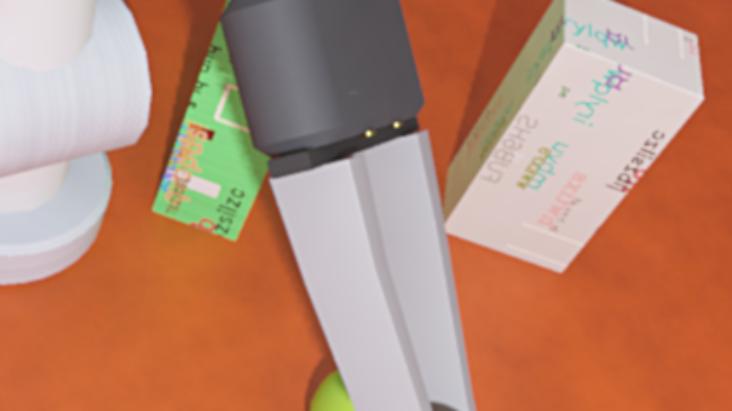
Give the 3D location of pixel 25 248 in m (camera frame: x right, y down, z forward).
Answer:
(-0.182, 0.023, 0.624)

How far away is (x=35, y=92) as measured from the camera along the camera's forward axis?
1.851 feet

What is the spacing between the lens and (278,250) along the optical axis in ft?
2.391

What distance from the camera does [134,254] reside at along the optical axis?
68.8 cm

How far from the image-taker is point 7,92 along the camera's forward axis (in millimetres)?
555

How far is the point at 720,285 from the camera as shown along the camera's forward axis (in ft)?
2.814

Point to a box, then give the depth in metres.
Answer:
(571, 129), 0.708 metres

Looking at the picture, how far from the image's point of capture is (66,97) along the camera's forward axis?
0.575 metres

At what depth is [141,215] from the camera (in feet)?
2.322

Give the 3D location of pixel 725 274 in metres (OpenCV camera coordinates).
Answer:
(0.270, 0.052, 0.867)

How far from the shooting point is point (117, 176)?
0.720 metres
